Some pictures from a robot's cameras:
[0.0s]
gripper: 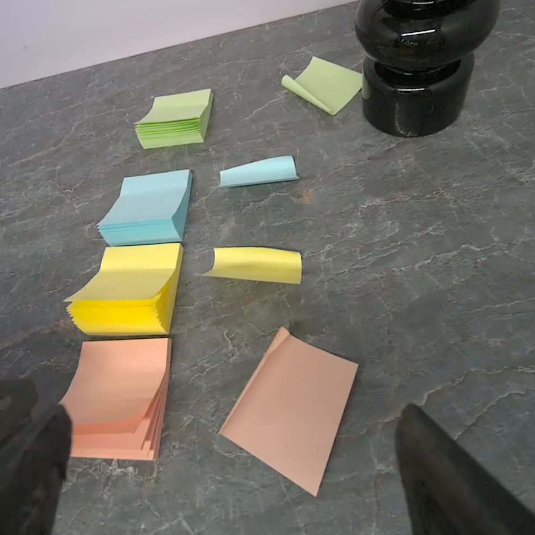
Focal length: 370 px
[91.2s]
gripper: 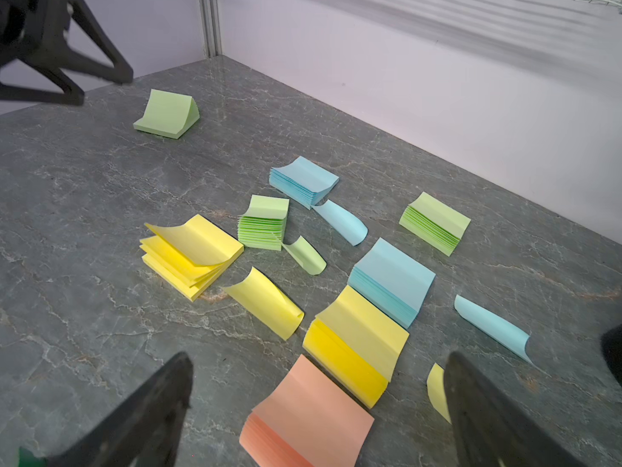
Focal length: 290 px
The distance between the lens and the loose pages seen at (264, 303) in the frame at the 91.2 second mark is 300 mm.
